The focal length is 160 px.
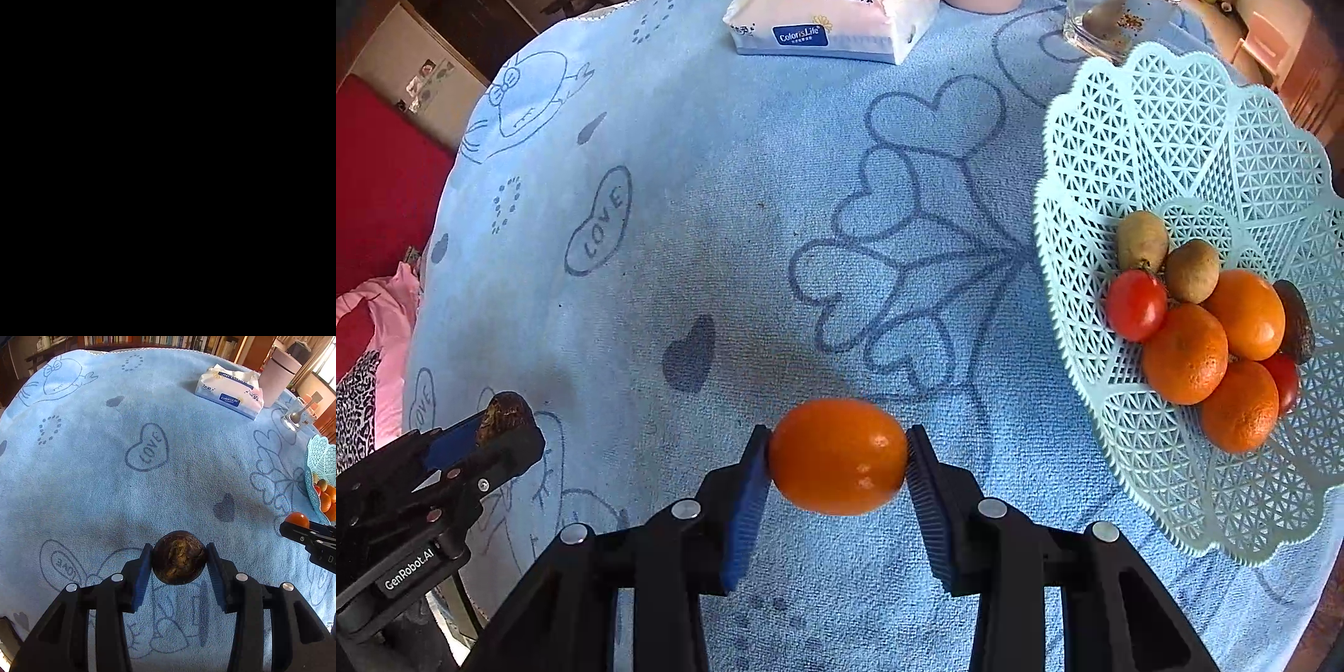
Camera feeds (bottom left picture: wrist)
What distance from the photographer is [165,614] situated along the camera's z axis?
0.465 feet

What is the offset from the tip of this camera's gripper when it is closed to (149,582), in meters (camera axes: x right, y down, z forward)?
(-0.030, 0.046, 0.025)

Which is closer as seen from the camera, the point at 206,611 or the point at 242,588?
the point at 242,588

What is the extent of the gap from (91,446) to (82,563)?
0.151 metres

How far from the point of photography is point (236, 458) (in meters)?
0.213

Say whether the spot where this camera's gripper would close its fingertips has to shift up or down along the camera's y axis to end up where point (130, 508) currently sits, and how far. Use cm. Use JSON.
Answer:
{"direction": "up", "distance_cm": 3.2}

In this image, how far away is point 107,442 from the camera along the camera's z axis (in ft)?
0.649

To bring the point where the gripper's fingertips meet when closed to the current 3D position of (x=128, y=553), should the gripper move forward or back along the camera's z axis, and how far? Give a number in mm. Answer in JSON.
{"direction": "forward", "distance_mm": 31}

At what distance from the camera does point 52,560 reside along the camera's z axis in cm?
14.6

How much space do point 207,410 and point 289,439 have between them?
0.637ft

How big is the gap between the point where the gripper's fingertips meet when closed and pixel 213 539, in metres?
0.062

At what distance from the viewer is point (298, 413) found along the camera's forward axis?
0.734 ft

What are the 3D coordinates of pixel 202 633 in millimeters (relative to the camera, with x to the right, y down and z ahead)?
(36, 148, 135)

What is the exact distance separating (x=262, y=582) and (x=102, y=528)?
0.685 feet

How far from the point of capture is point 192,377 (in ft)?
0.880

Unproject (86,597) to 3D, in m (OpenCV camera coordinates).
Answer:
(-0.044, 0.049, 0.066)

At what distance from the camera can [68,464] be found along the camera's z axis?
18.3 cm

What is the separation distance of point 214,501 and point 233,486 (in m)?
0.038

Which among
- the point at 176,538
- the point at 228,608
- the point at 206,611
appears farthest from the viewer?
the point at 206,611

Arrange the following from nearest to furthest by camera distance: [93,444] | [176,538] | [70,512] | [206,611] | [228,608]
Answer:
[228,608], [176,538], [206,611], [70,512], [93,444]

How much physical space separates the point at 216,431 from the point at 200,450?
0.051 meters

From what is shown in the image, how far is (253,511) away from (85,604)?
208mm

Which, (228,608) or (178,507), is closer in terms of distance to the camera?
(228,608)

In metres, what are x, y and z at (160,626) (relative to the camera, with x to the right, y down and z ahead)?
(-0.011, 0.132, 0.136)

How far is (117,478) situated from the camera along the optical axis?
184 millimetres

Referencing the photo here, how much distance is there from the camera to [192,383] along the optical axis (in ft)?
0.849
